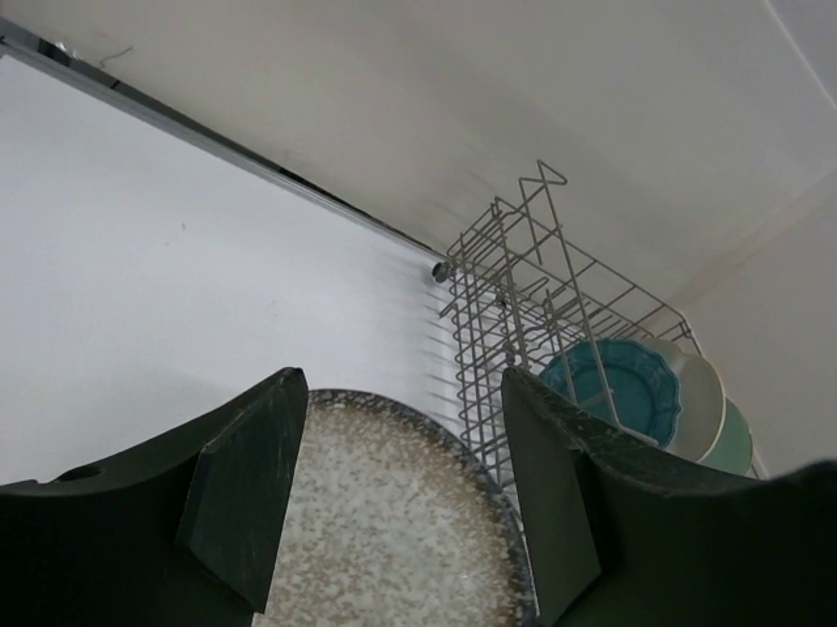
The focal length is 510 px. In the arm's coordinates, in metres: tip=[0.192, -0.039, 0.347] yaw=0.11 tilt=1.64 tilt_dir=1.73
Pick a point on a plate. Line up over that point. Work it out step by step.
Plate: at (379, 523)
Where the gripper would land: (129, 625)
Offset right in the image ≈ 0.114 m
Offset up in the image ≈ 0.052 m
Image right, in the arm's axes = (cos(yaw), sin(yaw)) = (cos(0.11), sin(0.11)) = (0.994, 0.110)
Image up, in the arm's axes = (-sin(yaw), cos(yaw)) = (-0.110, 0.994)
Move = offset right × image right + offset up × image up = 0.114 × (0.994, 0.110) + 0.052 × (-0.110, 0.994) = (0.108, 0.064) m
New position = tip + move = (0.192, -0.039) + (0.108, 0.064) = (0.300, 0.025) m
Length of the move = √(0.108² + 0.064²) = 0.126 m
Lined up to begin with (within 0.02 m)? 0.126 ≥ 0.02, so no
